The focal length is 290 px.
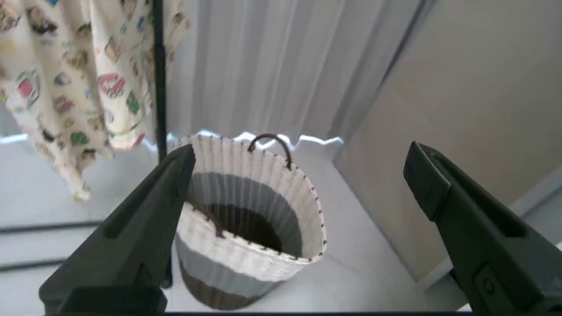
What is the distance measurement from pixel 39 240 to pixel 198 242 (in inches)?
27.74

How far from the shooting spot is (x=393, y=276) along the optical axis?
124.0 centimetres

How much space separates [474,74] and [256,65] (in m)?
0.907

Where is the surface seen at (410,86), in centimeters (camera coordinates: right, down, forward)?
(59.6, -32.3, 128.3)

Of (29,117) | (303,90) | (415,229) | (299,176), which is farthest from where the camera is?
(303,90)

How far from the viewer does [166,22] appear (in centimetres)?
63.3

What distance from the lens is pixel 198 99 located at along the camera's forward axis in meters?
1.401

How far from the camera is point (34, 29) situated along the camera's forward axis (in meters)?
0.510

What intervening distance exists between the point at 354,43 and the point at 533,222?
1086mm

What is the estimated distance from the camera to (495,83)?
0.949 meters

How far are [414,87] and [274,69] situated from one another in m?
0.662

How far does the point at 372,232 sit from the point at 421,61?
2.657 feet

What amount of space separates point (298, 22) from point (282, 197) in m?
0.825

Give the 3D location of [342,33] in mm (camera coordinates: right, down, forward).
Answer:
(318, -622, 1425)

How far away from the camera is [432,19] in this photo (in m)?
1.192

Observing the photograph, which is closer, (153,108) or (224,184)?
(153,108)

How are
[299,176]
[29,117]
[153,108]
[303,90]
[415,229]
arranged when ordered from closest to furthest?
1. [29,117]
2. [153,108]
3. [299,176]
4. [415,229]
5. [303,90]

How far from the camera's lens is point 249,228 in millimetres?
1052

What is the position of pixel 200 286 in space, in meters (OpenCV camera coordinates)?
(-0.234, 0.387, 0.857)

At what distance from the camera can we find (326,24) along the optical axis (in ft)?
4.458

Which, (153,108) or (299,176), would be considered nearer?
(153,108)

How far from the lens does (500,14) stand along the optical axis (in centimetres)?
94.2
